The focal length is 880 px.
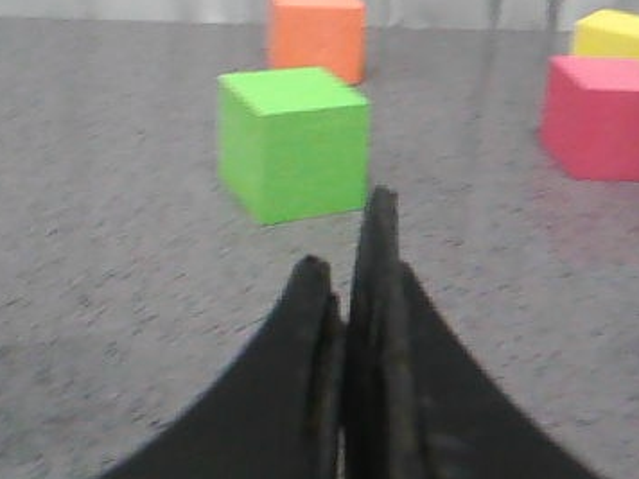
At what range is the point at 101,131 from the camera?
53.8 centimetres

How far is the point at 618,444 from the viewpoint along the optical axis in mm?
325

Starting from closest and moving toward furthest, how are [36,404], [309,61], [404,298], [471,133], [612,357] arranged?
[404,298] → [36,404] → [612,357] → [471,133] → [309,61]

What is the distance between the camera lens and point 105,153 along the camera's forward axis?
1.682ft

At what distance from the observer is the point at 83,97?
0.585 m

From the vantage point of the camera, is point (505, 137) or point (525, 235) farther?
point (505, 137)

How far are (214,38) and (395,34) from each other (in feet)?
0.534

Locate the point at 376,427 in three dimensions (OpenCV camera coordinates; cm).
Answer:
(0.6, 1.9, 9.5)

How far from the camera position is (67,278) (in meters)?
0.397

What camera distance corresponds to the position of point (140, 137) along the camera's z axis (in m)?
0.536

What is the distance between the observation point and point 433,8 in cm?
78.8

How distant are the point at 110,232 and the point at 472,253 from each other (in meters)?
0.177

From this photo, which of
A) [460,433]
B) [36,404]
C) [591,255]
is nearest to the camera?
[460,433]

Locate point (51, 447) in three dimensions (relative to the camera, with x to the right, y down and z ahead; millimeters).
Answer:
(-89, 68, 311)

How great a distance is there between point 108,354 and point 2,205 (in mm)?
137

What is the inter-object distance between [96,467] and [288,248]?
155 mm

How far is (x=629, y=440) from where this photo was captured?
32.7 cm

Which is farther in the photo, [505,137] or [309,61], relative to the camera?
[309,61]

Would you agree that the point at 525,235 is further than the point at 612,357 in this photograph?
Yes

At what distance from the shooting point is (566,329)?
386 mm

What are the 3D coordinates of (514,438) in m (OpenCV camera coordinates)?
(0.017, 0.017, 0.079)

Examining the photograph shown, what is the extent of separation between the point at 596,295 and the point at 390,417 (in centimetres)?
34.6

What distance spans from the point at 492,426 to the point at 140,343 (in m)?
0.295
